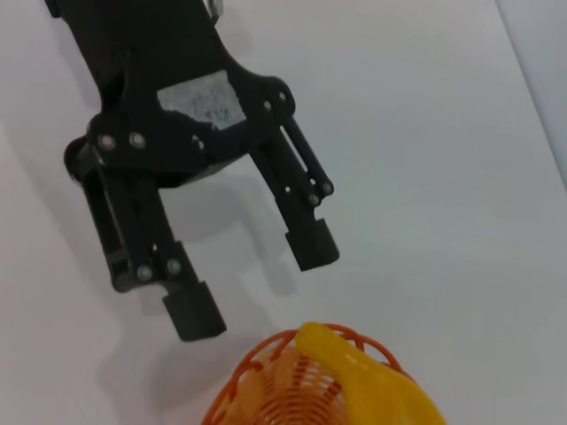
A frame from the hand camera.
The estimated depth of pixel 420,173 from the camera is 395 mm.
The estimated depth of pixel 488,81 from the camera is 491 mm.
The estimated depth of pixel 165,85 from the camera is 169 mm.
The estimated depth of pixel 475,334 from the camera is 344 mm.
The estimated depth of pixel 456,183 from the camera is 406 mm.
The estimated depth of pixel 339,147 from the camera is 374 mm.
